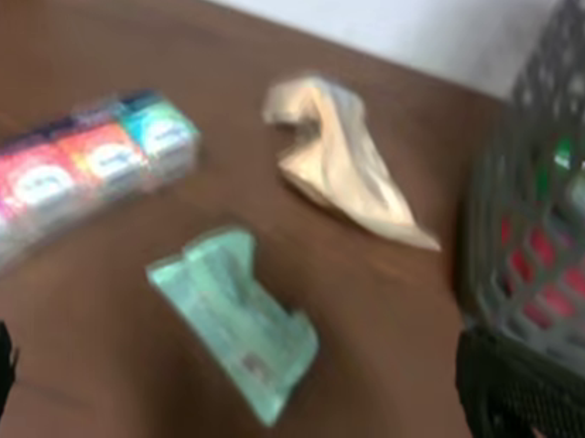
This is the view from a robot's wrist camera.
Q1. After turning the picture upside down, would the beige packet near (332, 164) end up nearer the top edge than the light green packet near (260, 339)? Format: JSON
A1. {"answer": "no"}

Q2. In a top-to-bottom list of what's in the photo, would the beige packet near (332, 164) be placed after the light green packet near (260, 339)? Format: JSON
A2. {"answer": "no"}

